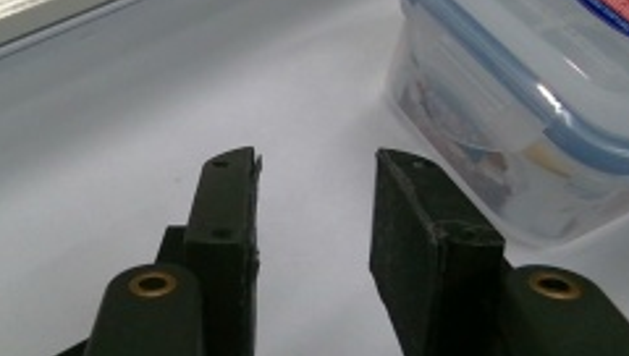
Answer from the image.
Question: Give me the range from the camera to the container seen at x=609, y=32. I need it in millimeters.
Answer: 163 mm

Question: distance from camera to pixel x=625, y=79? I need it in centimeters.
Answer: 15 cm

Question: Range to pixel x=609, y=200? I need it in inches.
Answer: 6 in

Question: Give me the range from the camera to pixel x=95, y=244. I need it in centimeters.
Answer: 16 cm

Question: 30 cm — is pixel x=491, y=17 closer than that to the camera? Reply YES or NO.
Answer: YES

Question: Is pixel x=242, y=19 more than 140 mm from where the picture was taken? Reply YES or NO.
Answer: YES

